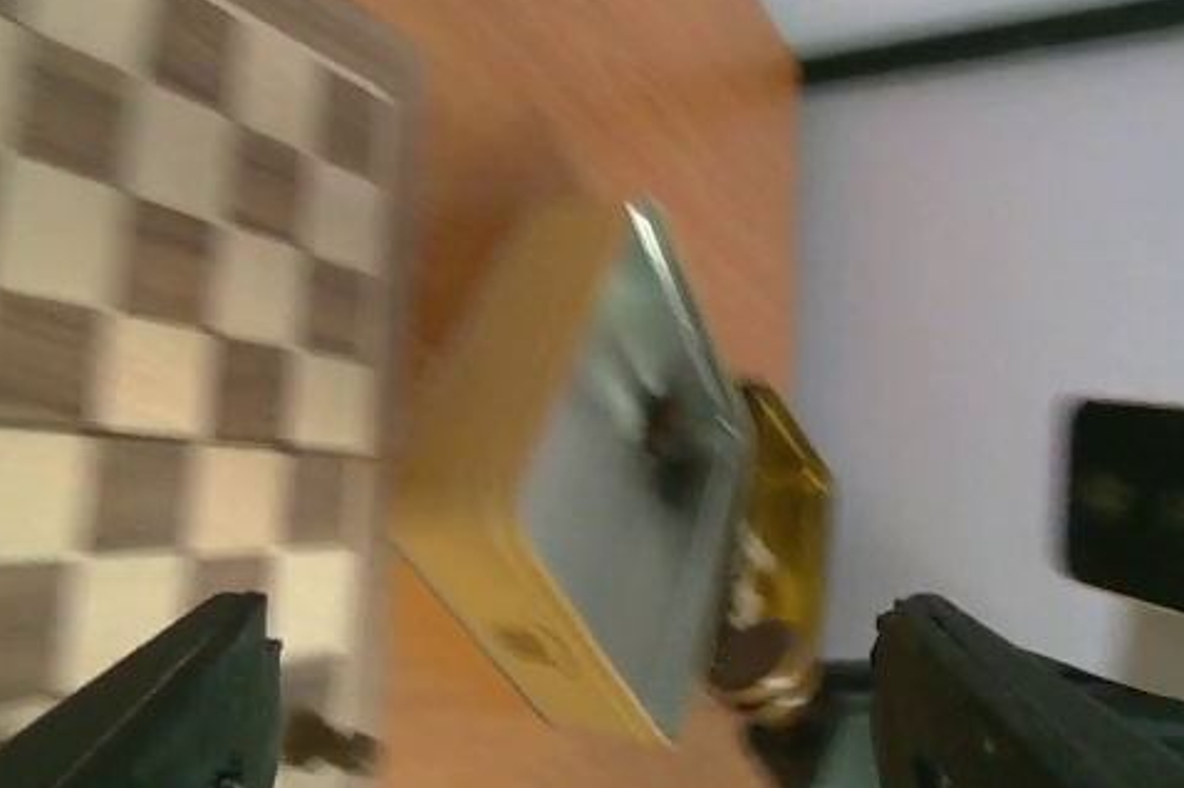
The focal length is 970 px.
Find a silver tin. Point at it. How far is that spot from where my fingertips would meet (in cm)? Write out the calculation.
Where the fingertips would meet: at (578, 657), depth ≈ 9.5 cm
Silver tin: at (610, 449), depth ≈ 50.3 cm
Ahead = object depth - fingertip depth = 50.3 - 9.5 = 40.8 cm
Right of the fingertips ≈ 2.2 cm
Down from the fingertips ≈ 4.1 cm
Total distance = √(ahead² + right² + down²) = √(40.8² + 2.2² + 4.1²) = 41.1 cm
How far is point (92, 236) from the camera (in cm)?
22.6
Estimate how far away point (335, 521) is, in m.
0.291
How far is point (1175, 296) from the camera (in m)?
0.741
